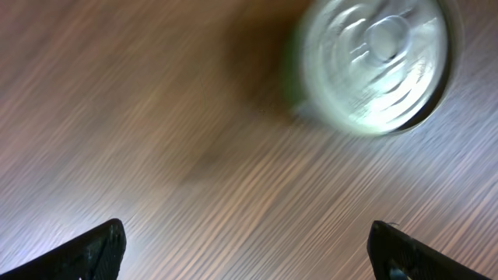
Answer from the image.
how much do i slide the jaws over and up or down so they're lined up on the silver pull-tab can 5.9 cm to the right; 5.8 cm up
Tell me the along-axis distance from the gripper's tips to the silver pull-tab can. around 5.3 cm
